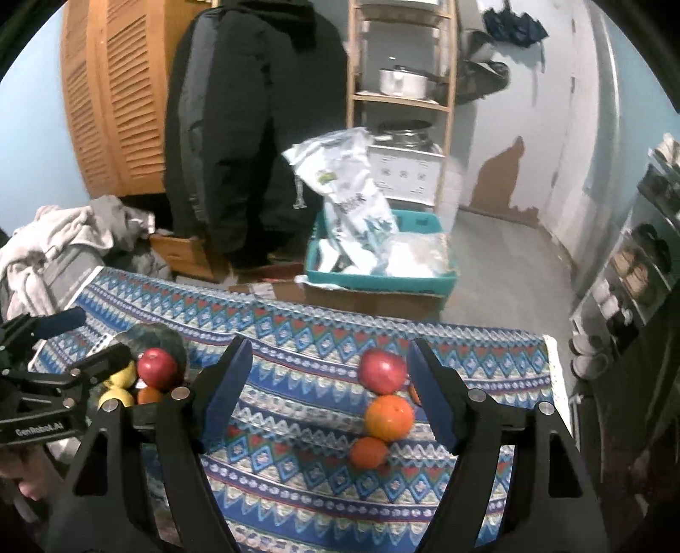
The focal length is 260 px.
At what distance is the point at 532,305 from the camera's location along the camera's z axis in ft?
3.002

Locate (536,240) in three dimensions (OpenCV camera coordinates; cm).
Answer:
(133.9, -22.7, 128.8)

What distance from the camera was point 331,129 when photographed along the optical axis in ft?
2.078

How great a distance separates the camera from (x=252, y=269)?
91.3 centimetres

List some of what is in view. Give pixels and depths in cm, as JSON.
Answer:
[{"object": "smaller orange", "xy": [368, 452], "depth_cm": 26.5}, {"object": "large orange", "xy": [389, 417], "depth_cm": 28.8}]

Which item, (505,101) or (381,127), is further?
(505,101)

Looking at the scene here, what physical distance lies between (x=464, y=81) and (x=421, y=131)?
0.229 m

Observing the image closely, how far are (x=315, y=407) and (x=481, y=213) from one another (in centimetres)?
164.3

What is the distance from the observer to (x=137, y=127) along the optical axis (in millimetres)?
596

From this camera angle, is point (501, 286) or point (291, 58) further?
point (501, 286)

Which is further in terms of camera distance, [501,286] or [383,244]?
[501,286]

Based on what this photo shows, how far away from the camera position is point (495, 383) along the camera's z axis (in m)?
0.347

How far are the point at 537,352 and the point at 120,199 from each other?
145.3cm

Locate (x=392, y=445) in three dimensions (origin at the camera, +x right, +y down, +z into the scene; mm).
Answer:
(89, 237, 302)

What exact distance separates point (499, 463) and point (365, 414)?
0.750 ft

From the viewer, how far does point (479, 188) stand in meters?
1.395

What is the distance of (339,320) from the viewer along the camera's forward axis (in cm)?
43.7

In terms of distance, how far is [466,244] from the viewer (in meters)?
1.245
